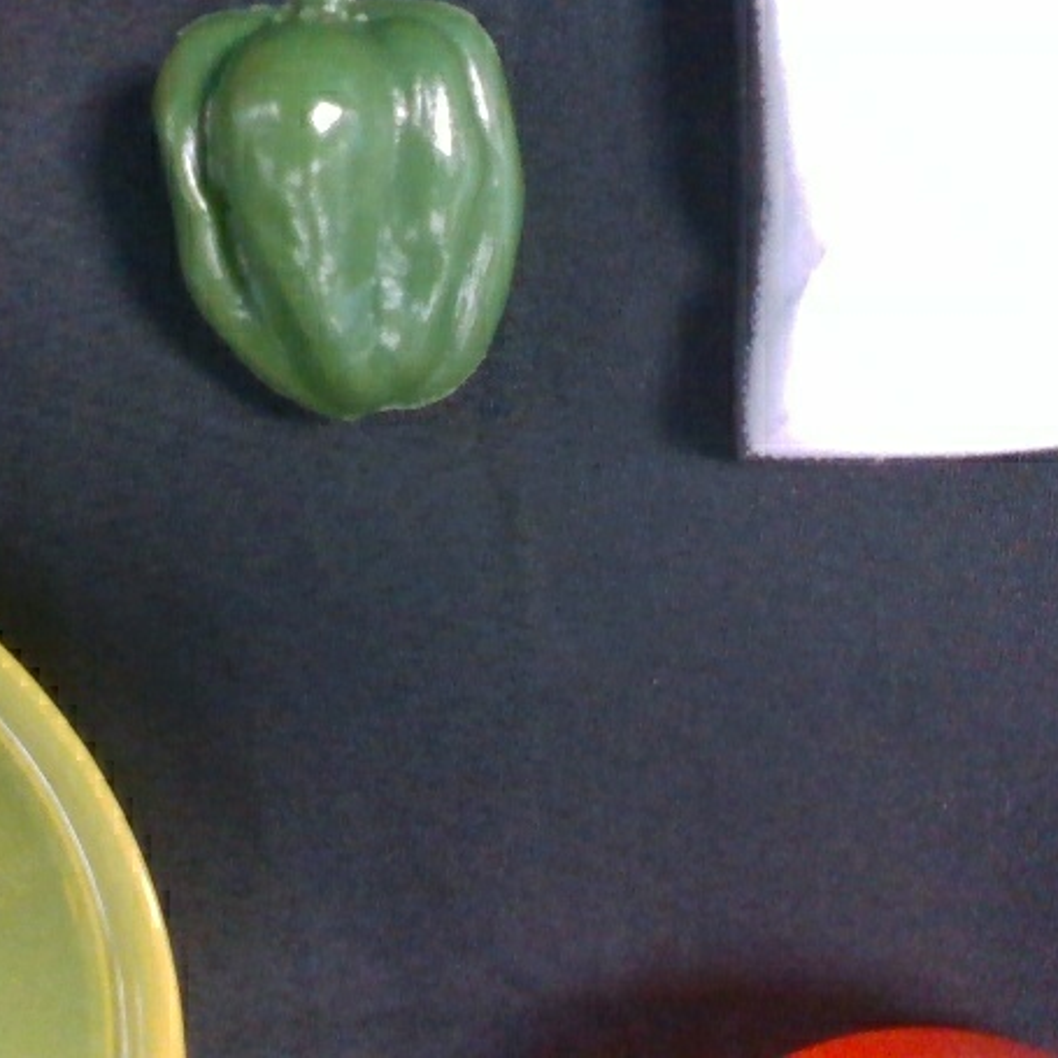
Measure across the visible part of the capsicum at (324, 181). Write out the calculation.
Real size ≈ 5.0 cm
Edge pixels: (172, 209), (517, 146)
Size in the image = sqrt((517 - 172)^2 + (209 - 146)^2) = 351 px
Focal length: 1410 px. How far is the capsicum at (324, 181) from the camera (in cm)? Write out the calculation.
Distance = focal length * real size / size in the image = 1410 * 5.0 / 351 = 20.1 cm
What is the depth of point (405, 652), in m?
0.229
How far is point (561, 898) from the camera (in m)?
0.229
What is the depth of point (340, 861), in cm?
22.9
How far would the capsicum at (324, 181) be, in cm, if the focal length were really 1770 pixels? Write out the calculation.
Distance = focal length * real size / size in the image = 1770 * 5.0 / 351 = 25.2 cm
